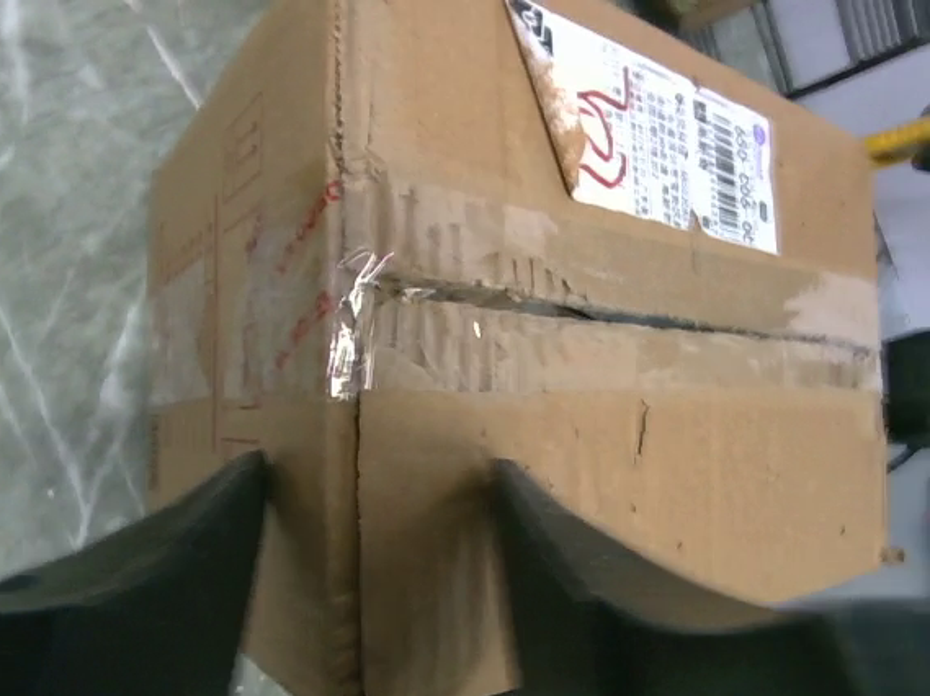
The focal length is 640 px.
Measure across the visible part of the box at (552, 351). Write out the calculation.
Physical size ≈ 29.7 cm
Edge pixels: (152, 377), (878, 330)
Size in pixels = √((878 − 152)² + (377 − 330)²) = 728 px
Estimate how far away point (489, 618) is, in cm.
14.6
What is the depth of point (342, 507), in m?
0.13
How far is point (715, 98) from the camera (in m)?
0.21
